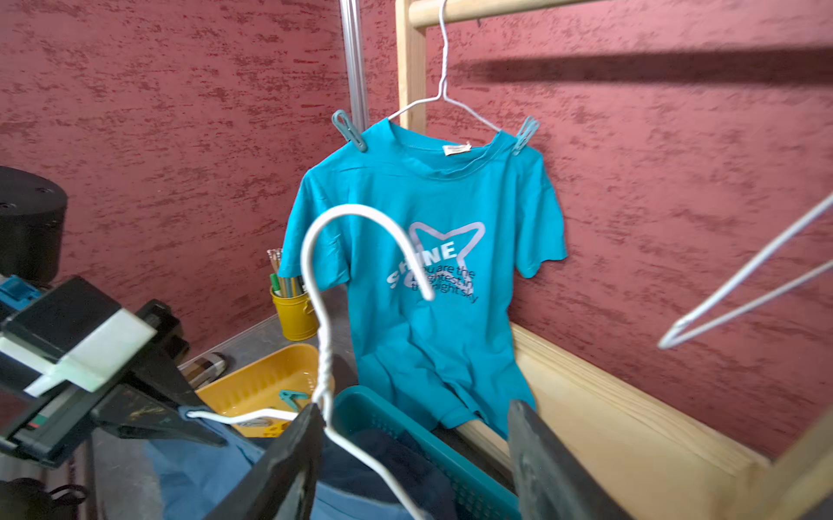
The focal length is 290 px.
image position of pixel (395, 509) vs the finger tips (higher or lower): lower
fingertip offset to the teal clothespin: 8.4 centimetres left; 5.2 centimetres up; 34.8 centimetres forward
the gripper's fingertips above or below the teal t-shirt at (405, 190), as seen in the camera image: below
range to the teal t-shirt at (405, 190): 44.8 centimetres
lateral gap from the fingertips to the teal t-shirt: 1.2 centimetres left
